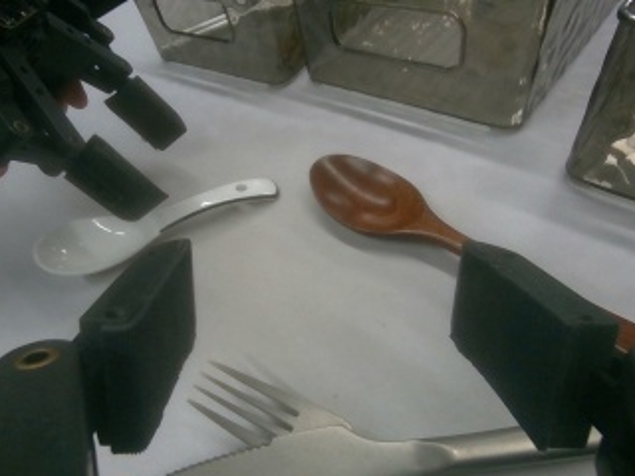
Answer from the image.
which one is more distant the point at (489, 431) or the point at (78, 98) the point at (78, 98)
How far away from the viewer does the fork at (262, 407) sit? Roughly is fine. 17 cm
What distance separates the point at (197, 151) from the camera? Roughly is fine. 29 cm
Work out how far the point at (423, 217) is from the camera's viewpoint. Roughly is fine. 20 cm
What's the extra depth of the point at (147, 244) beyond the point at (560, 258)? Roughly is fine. 4 cm
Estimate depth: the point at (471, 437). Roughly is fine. 15 cm
